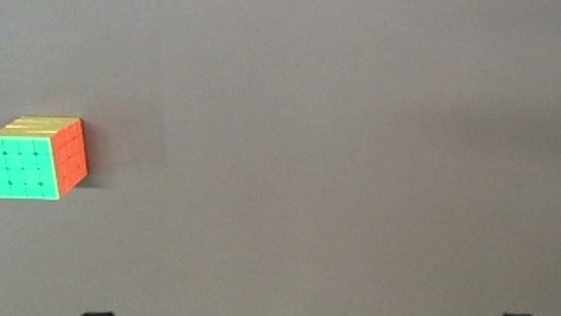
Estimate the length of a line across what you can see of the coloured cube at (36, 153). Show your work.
Real size ≈ 7.7 cm
Endpoints: (36, 116), (36, 199)
Size in pixels = 199 − 116 = 83 px
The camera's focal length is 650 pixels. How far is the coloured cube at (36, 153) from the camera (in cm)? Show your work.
Depth = focal length × real size / size in pixels = 650 × 7.7 / 83 = 60.3 cm
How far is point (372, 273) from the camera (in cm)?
65.1
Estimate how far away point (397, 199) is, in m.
0.62
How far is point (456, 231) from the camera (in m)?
0.63
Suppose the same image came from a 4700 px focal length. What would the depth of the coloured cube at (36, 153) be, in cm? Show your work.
Depth = focal length × real size / size in pixels = 4700 × 7.7 / 83 = 436.0 cm
